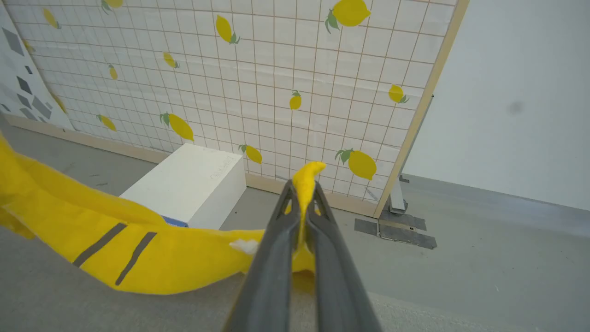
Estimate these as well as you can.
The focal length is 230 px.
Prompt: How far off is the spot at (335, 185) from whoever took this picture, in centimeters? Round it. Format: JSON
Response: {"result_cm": 70}

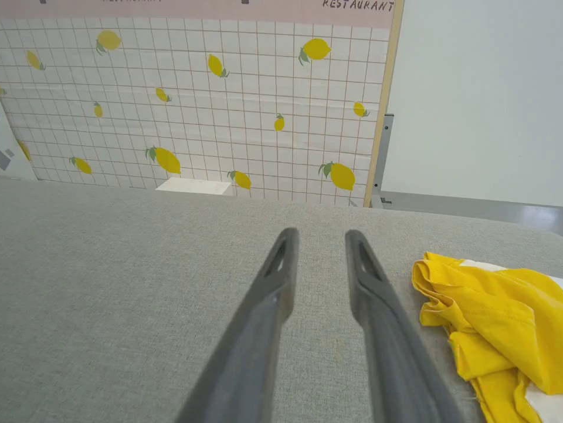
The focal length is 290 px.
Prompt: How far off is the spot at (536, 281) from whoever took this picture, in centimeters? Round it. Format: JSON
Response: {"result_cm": 25}

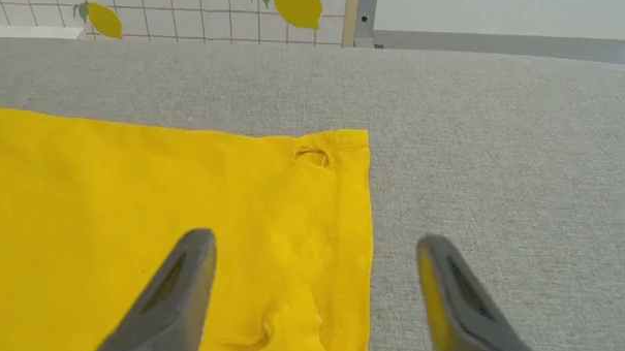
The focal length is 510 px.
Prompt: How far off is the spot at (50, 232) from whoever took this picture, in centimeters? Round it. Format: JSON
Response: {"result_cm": 23}

